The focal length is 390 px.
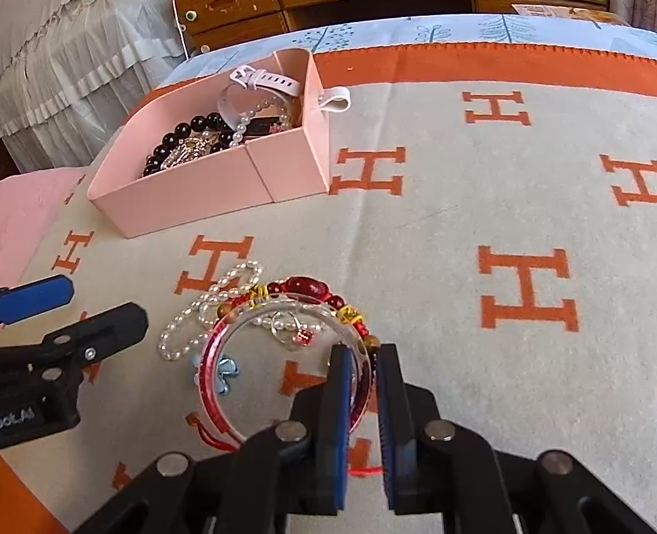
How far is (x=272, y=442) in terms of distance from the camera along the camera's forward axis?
75 millimetres

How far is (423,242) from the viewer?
0.191 m

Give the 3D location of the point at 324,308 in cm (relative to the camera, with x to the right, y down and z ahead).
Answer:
(-0.1, 1.4, 13.0)

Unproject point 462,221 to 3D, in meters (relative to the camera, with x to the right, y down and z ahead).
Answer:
(0.070, -0.024, 0.192)

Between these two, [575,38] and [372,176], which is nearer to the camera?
[372,176]

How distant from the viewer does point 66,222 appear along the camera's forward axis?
321mm

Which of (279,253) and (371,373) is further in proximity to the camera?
(279,253)

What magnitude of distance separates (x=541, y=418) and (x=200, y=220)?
0.231 meters

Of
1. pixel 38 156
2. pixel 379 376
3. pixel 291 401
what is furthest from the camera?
pixel 38 156

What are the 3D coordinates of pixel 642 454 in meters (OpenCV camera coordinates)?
(0.123, 0.078, 0.102)

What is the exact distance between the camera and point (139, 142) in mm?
304

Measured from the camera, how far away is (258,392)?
0.558 ft

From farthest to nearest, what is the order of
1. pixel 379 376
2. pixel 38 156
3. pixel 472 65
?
pixel 38 156, pixel 472 65, pixel 379 376

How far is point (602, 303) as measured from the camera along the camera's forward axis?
0.143 meters

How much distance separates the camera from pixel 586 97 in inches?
8.75

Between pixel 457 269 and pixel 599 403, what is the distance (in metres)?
0.092

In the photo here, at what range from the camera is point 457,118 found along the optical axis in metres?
0.241

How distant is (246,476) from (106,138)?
162.6 cm

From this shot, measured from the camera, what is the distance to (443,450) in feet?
0.228

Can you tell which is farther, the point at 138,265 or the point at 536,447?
the point at 138,265

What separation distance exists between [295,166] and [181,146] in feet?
0.482

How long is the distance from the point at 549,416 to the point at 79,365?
183 mm

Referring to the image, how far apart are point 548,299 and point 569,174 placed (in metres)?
0.087
